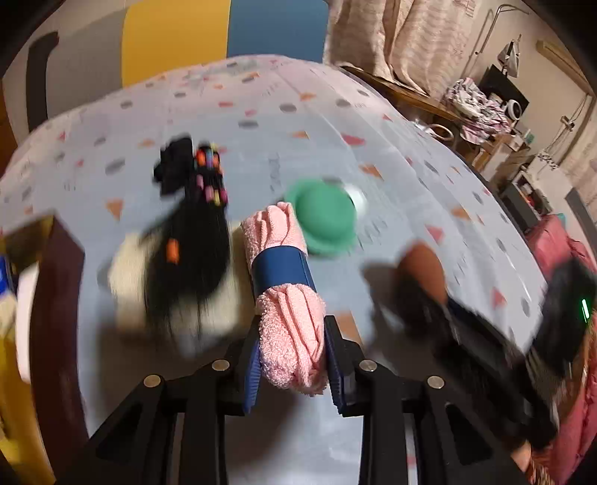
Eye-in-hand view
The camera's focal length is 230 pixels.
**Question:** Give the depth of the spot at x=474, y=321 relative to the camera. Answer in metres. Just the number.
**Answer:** 0.148

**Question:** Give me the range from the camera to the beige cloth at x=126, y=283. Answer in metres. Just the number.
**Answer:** 0.123

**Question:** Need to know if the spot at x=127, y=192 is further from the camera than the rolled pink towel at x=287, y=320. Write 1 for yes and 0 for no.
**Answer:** 1

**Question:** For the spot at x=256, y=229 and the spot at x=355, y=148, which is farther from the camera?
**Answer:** spot at x=355, y=148

